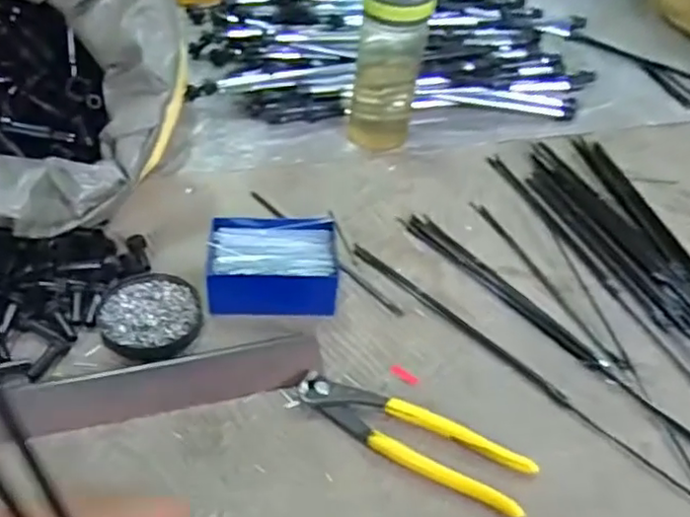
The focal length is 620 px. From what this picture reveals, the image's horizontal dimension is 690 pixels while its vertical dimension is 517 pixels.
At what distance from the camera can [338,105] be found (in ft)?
2.502

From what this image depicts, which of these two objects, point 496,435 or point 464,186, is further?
point 464,186

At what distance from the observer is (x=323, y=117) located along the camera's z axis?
30.87 inches

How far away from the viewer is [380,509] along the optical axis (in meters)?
0.402

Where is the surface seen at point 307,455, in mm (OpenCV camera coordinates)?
(-26, 137, 424)

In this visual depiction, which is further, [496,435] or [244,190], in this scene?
[244,190]

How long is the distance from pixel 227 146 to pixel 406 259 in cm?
26.7

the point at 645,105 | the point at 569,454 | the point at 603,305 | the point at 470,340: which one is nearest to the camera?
the point at 569,454

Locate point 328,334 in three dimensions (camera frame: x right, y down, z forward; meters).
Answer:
(-0.014, 0.064, 0.515)

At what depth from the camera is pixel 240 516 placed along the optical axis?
381 millimetres

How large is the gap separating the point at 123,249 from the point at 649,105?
733 millimetres

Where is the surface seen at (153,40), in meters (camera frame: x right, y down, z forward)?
(-0.171, -0.194, 0.556)

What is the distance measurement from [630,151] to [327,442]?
1.901 feet

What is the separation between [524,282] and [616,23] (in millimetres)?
690

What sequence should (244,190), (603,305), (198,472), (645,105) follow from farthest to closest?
(645,105)
(244,190)
(603,305)
(198,472)

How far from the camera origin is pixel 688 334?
1.845 feet

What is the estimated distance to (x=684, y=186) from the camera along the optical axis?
74.5 cm

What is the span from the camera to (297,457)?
16.59 inches

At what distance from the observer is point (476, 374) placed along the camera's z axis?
1.630 feet

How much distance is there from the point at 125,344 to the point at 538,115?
624 millimetres

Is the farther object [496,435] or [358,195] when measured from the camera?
[358,195]

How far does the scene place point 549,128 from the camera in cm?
85.0

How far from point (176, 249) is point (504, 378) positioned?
31.2 cm
